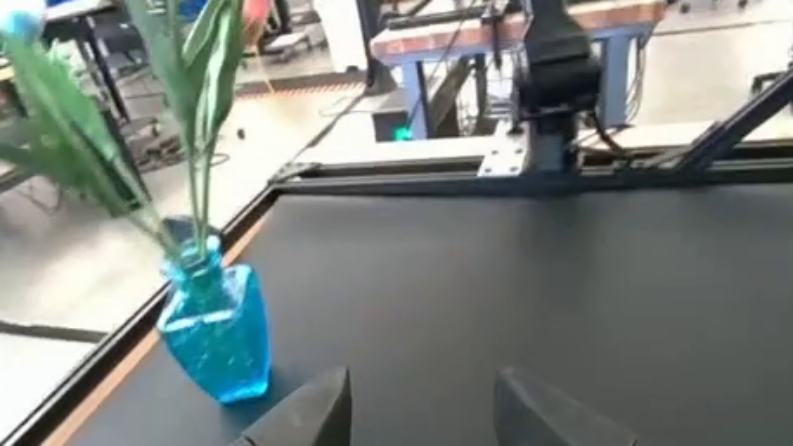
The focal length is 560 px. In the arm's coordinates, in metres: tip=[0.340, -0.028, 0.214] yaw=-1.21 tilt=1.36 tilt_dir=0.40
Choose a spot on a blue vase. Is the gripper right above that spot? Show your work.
Blue vase: pixel (219, 337)
Going straight down, the gripper lands: below the image
Gap right in the image ~ -0.156 m
Gap up in the image ~ 0.248 m
Image right, in the arm's axes = (cos(yaw), sin(yaw)) = (cos(-1.21), sin(-1.21)) = (0.353, -0.936)
Image up, in the arm's axes = (-sin(yaw), cos(yaw)) = (0.936, 0.353)
Move = gap right * image right + gap up * image up = -0.156 * (0.353, -0.936) + 0.248 * (0.936, 0.353) = (0.177, 0.234) m
Target = tip + move = (0.340, -0.028) + (0.177, 0.234) = (0.517, 0.206) m
Length of the move = sqrt(0.177**2 + 0.234**2) = 0.293 m
Lined up (within 0.02 m)? 0.293 >= 0.02, so no
